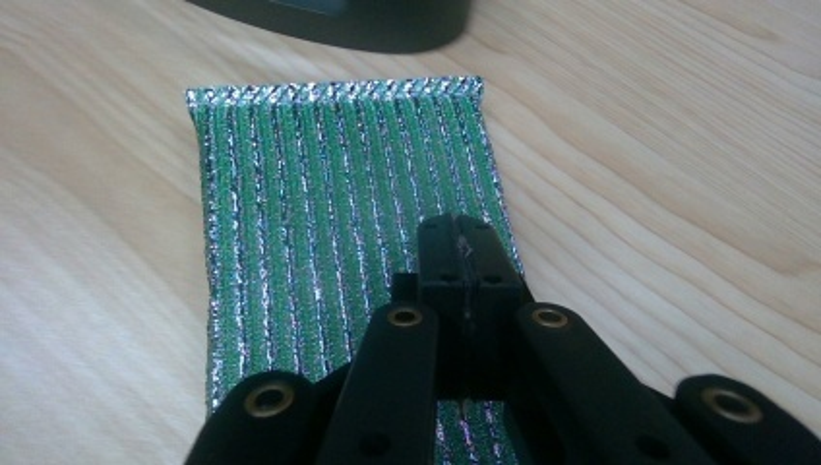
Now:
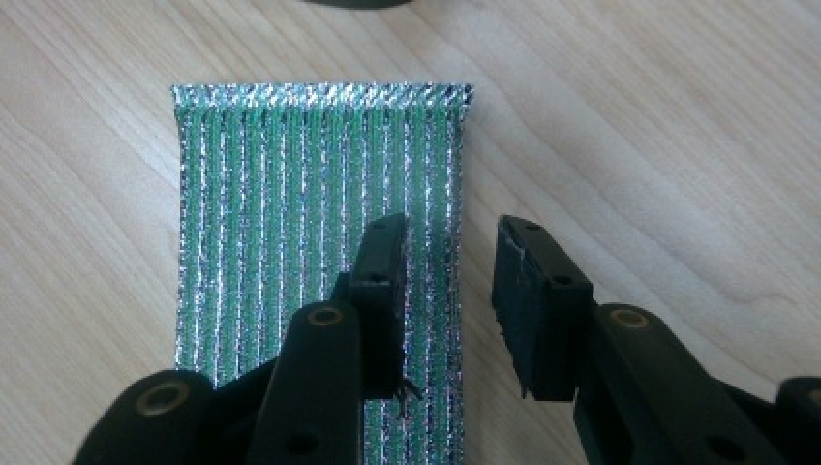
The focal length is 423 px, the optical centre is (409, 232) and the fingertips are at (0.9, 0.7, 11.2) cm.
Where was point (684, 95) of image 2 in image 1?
[677, 112]
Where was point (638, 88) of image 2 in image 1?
[642, 107]
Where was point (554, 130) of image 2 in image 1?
[590, 144]
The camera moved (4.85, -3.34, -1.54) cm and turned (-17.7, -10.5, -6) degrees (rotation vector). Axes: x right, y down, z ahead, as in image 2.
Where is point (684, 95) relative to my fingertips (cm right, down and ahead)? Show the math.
Same point in image 1: (677, 112)
Lens distortion: small
Corrected for the turn = (677, 112) rotated by (17.7, 10.5, 6) degrees = (884, -40)
Shift in x = 884 - 684 = 200 px
Pixels from centre = 884 - 409 = 475 px
Depth = (focal length * move right - pixels from centre * move ahead) / shift = (423 * 4.85 - 475 * (-1.54)) / 200 = (2051.55 - (-731.5)) / 200 = 2783.05 / 200 = 13.9 cm
Right of the camera = (x - centre x) * depth / focal length = (684 - 409) * 13.9 / 423 = 9.0 cm
Down from the camera = (y - centre y) * depth / focal length = (95 - 232) * 13.9 / 423 = -4.5 cm
From the fingertips = (right, down, depth) - fingertips = (9.0, -4.5, 13.9) - (0.9, 0.7, 11.2) = (8.1, -5.2, 2.7) cm
Would closing now pinch that exact spot? no
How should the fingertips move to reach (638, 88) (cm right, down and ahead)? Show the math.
Same point in image 1: (642, 107)
Lens distortion: small
Corrected for the turn = (642, 107) rotated by (17.7, 10.5, 6) degrees = (833, -49)
Shift in x = 833 - 638 = 195 px
Pixels from centre = 833 - 409 = 424 px
Depth = (focal length * move right - pixels from centre * move ahead) / shift = (423 * 4.85 - 424 * (-1.54)) / 195 = (2051.55 - (-652.96)) / 195 = 2704.51 / 195 = 13.9 cm
Right of the camera = (x - centre x) * depth / focal length = (638 - 409) * 13.9 / 423 = 7.5 cm
Down from the camera = (y - centre y) * depth / focal length = (88 - 232) * 13.9 / 423 = -4.7 cm
From the fingertips = (right, down, depth) - fingertips = (7.5, -4.7, 13.9) - (0.9, 0.7, 11.2) = (6.6, -5.4, 2.7) cm
Would closing now pinch that exact spot? no
